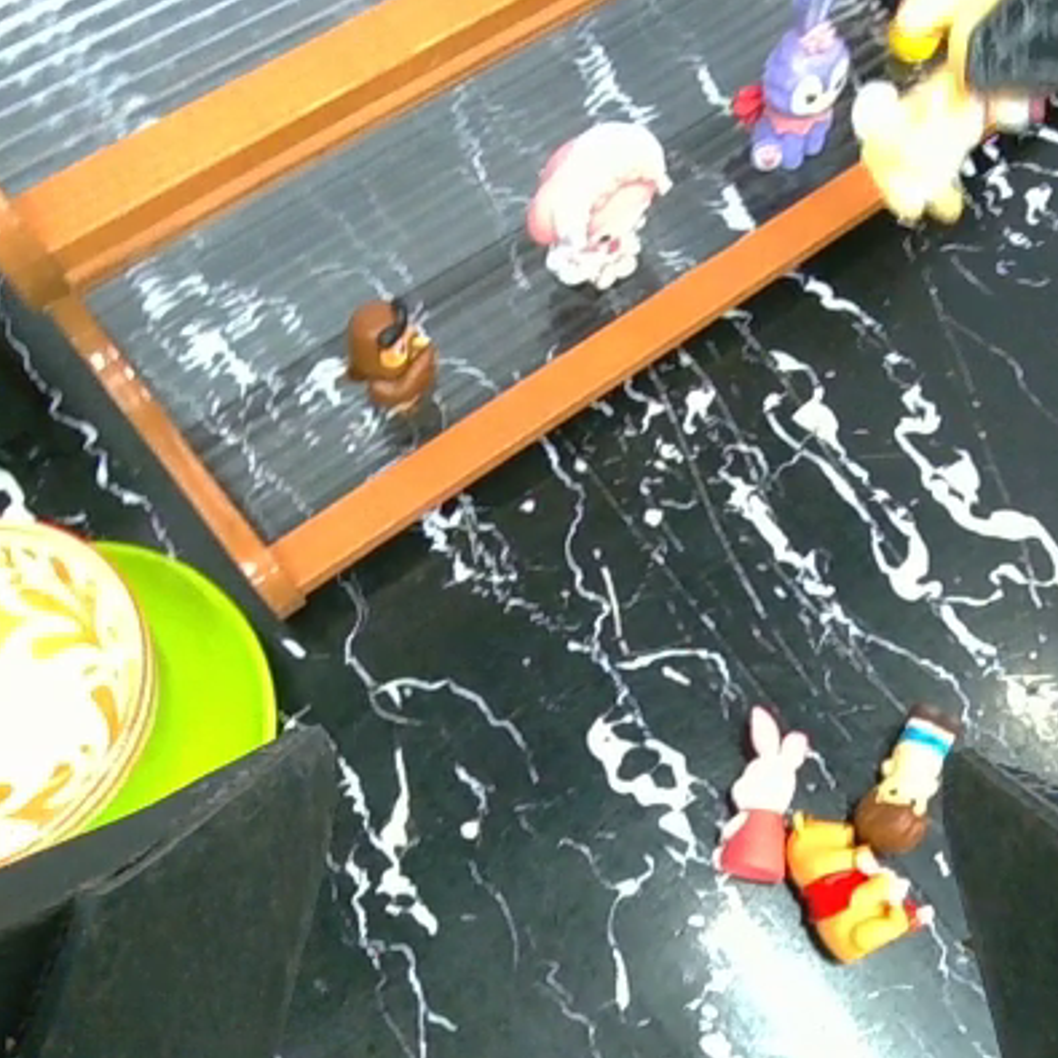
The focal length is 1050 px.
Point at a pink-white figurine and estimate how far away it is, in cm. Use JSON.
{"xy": [603, 180], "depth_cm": 37.1}
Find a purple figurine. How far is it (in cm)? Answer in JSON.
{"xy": [788, 108], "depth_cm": 41.1}
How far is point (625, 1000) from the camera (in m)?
0.342
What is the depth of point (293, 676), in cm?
37.8
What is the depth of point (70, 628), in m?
0.355
